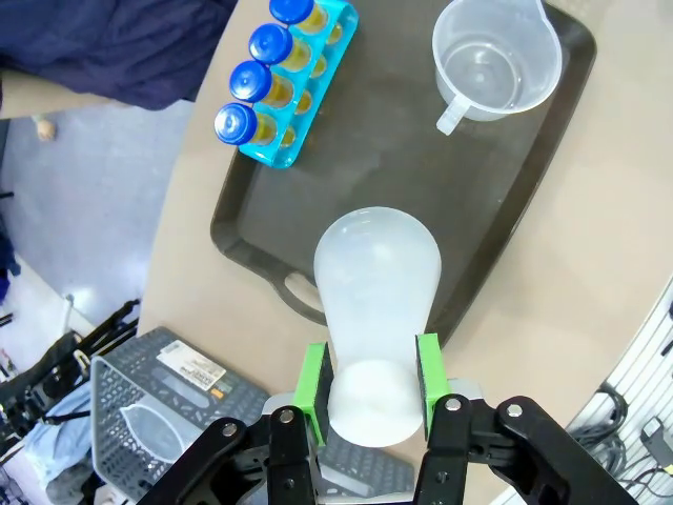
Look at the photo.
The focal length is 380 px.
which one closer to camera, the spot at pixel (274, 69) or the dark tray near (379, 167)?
spot at pixel (274, 69)
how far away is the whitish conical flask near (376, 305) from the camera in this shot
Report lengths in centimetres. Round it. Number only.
17
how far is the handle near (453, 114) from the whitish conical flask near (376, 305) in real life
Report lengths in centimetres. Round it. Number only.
17
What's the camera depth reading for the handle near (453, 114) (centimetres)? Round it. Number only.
26
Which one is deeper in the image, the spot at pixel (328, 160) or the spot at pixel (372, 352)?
spot at pixel (328, 160)
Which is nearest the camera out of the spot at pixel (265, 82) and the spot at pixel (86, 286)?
spot at pixel (265, 82)
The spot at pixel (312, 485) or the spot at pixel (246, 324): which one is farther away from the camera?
spot at pixel (246, 324)
